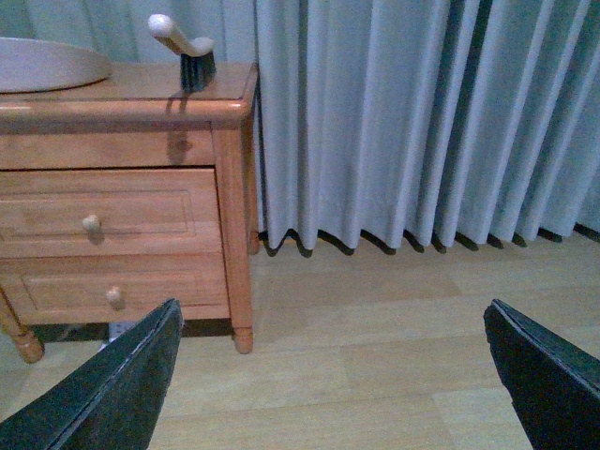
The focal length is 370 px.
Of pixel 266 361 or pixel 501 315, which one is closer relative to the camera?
pixel 501 315

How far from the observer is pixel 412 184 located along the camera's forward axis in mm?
968

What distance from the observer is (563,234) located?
102.8 cm

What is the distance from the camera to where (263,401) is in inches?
27.31

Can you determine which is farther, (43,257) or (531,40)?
(531,40)

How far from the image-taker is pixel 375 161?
930mm

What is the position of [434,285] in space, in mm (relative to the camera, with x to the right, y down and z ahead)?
(353, 147, 980)

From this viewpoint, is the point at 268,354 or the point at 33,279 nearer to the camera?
the point at 33,279

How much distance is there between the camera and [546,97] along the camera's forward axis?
830 millimetres

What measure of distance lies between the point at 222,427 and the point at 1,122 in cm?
57.3

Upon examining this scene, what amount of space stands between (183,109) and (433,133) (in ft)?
2.031

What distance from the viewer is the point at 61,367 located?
72.9 centimetres

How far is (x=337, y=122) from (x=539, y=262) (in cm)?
70.0

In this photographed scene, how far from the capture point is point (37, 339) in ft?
2.404

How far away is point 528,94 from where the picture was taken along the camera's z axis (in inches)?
33.69

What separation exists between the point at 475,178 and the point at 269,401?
2.426ft

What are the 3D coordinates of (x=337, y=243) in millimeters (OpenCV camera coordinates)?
(111, 41, 1132)

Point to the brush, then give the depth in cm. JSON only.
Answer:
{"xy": [188, 48], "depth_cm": 50.3}
